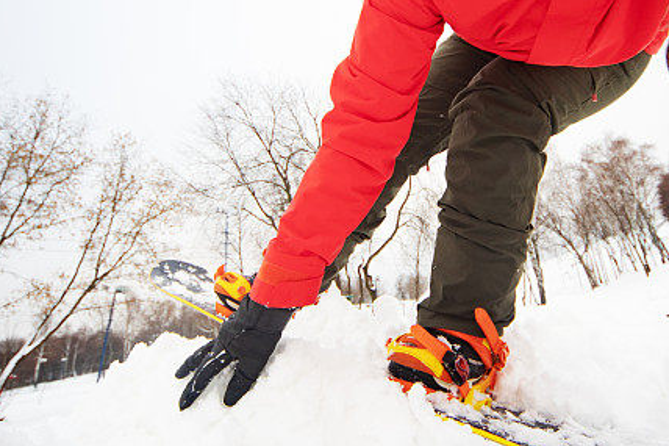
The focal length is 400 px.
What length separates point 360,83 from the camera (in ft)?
4.11

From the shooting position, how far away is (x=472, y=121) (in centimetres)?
133

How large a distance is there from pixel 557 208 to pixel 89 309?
1702cm

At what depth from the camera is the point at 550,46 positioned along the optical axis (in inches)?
41.8

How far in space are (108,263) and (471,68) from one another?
11.6 meters

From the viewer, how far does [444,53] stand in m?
1.72

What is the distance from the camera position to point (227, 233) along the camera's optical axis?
44.4ft

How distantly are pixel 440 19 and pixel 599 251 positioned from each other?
26716mm

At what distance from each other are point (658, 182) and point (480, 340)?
32.0 metres

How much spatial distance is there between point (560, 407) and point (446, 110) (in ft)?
3.93

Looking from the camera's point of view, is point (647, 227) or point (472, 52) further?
point (647, 227)

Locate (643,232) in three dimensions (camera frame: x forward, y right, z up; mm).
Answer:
(16909, 14626, -433)

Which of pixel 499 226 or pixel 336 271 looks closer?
pixel 499 226

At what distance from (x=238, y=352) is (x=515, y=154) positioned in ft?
3.65

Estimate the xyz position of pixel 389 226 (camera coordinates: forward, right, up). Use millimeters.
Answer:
(13201, 1990, 5)

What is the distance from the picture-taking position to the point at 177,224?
1242cm

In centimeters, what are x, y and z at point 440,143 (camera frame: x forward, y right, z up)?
(185, 53, 40)

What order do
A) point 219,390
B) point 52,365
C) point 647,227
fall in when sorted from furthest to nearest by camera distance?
point 52,365
point 647,227
point 219,390

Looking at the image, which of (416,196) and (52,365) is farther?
(52,365)

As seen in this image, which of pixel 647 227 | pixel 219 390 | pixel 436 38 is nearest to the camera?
pixel 436 38

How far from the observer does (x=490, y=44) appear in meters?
1.20

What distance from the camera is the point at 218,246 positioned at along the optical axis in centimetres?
1353

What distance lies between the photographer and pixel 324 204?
1.34 metres
